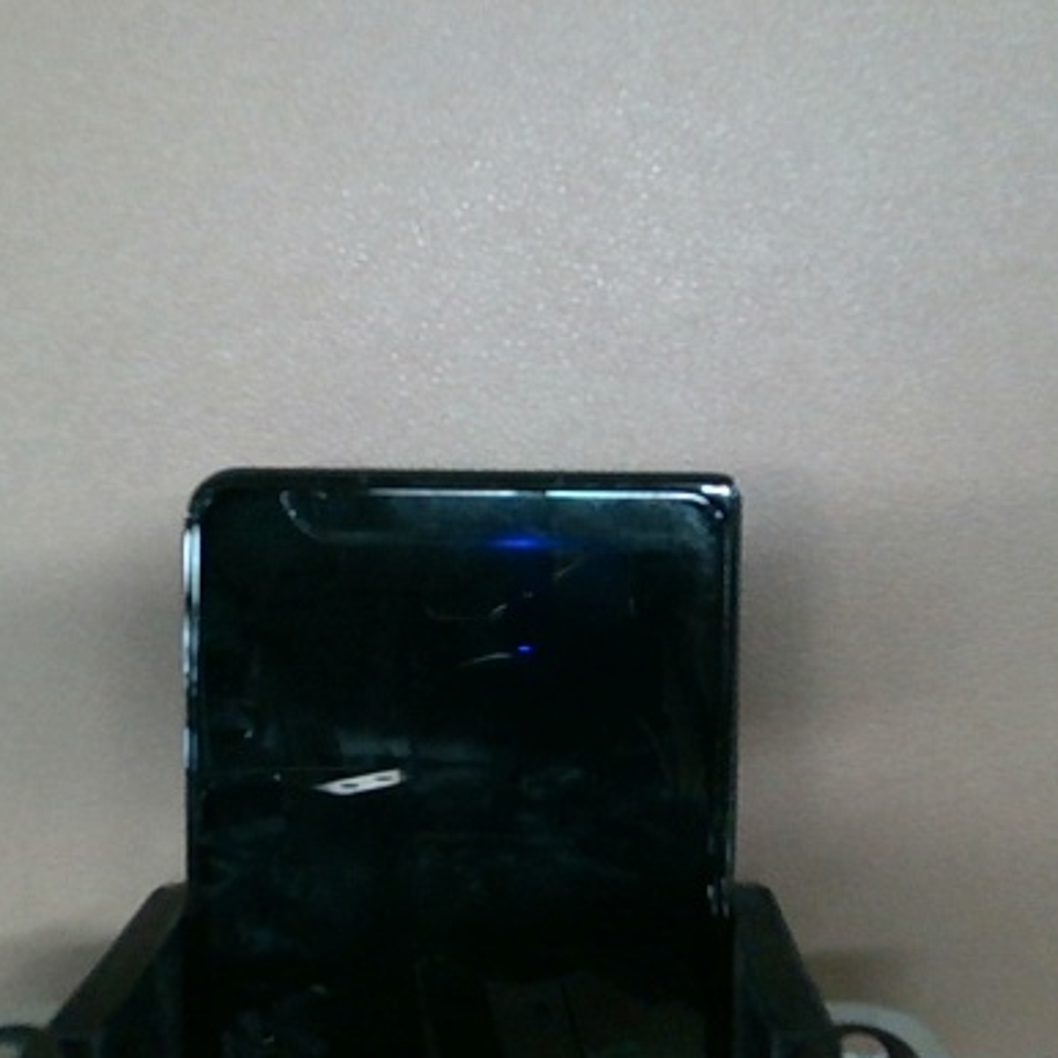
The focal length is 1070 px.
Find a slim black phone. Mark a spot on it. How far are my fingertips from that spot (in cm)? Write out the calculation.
Where the fingertips would meet: pixel (460, 928), depth ≈ 16.4 cm
Slim black phone: pixel (467, 678), depth ≈ 13.2 cm
Forward = object depth - fingertip depth = 13.2 - 16.4 = -3.2 cm
Right of the fingertips ≈ 0.3 cm
Down from the fingertips ≈ -4.3 cm
Straight-line distance = √(forward² + right² + down²) = √((-3.2)² + 0.3² + (-4.3)²) = 5.4 cm
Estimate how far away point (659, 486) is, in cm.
13.2
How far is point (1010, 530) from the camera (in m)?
0.144
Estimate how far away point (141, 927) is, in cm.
13.9
